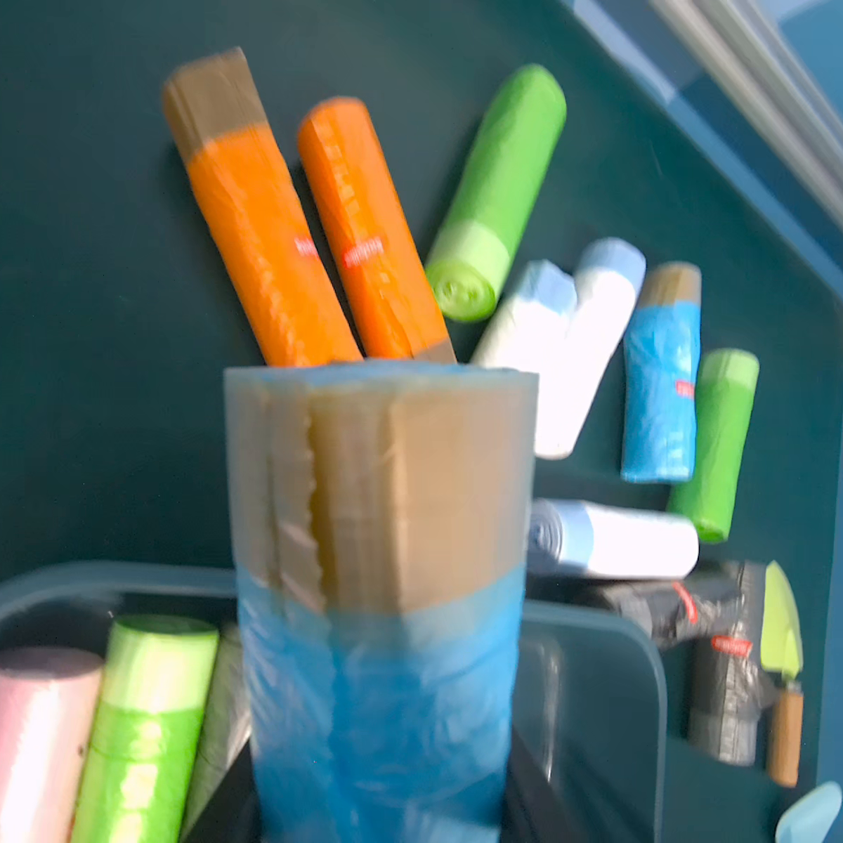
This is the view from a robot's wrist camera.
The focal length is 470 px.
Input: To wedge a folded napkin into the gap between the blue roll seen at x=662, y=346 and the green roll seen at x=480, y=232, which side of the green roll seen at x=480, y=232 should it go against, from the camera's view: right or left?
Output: Right
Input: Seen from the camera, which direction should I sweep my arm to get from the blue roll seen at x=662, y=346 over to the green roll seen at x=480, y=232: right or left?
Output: Left
